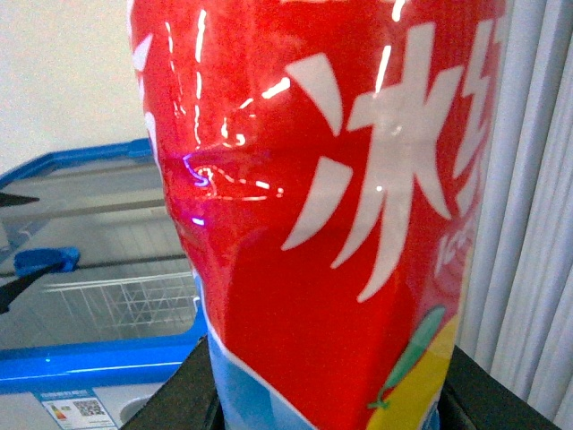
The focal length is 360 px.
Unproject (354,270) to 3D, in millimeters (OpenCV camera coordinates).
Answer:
(11, 9, 60)

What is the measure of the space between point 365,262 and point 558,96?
42.0cm

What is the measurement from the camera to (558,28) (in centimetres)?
33.9

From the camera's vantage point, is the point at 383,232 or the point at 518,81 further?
the point at 518,81

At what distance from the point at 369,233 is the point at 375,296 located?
1.1 centimetres

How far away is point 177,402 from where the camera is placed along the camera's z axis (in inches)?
2.51

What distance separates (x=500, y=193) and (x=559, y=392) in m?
0.254

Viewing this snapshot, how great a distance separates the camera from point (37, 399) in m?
0.378

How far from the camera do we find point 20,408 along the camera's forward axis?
1.267 feet

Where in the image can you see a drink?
(340, 215)

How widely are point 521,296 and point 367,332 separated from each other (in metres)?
0.498

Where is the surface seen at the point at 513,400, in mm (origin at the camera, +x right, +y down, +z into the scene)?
(42, 33, 65)

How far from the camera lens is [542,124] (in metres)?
0.378

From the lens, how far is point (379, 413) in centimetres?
6.6

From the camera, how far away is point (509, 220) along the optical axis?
444 millimetres

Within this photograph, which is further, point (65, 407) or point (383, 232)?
point (65, 407)

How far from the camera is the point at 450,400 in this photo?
6.6cm
